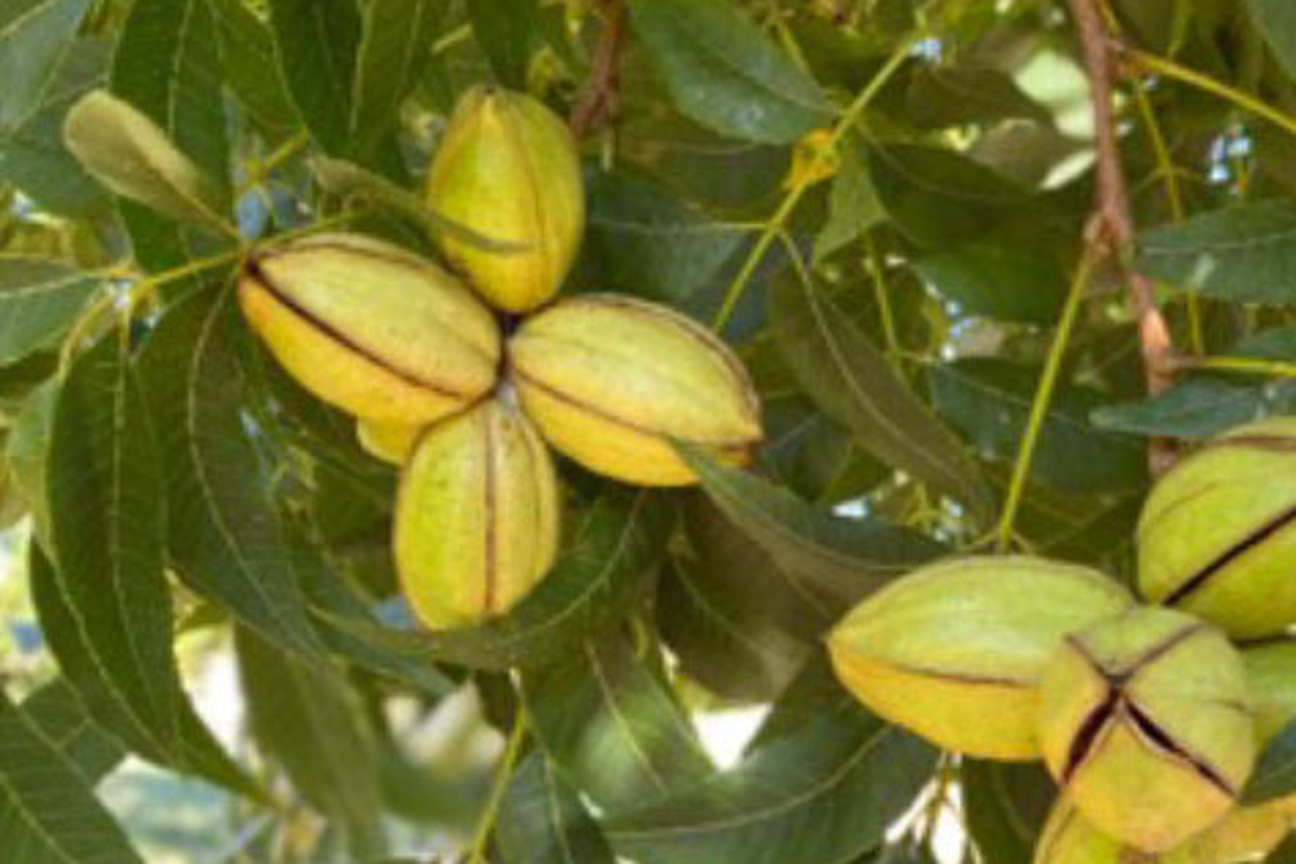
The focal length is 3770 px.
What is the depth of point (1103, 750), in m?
0.543
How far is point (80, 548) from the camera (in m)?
0.623
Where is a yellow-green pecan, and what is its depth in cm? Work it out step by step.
Pixel: (969, 646)
Opposite edges: (848, 687), (1130, 594)
Apparent span = √((1130 − 848)² + (687 − 594)²) = 297 px
Actual span ≈ 4.5 cm
Depth = focal length × actual span ÷ apparent span = 3770 × 4.5 ÷ 297 = 57.1 cm
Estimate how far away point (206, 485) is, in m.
0.643
